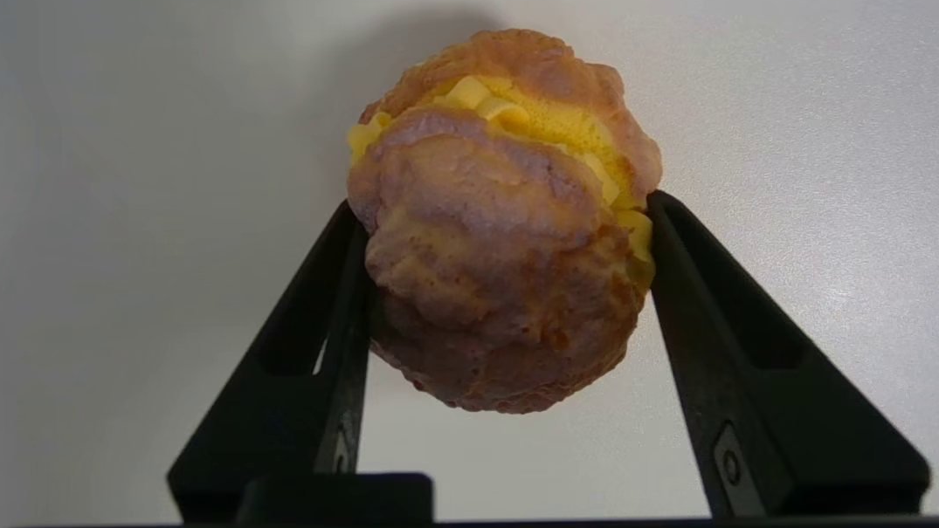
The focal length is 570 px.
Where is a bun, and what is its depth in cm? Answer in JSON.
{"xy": [503, 222], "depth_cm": 8.7}
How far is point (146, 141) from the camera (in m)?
0.159
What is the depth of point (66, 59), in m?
0.156
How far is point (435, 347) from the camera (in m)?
0.096
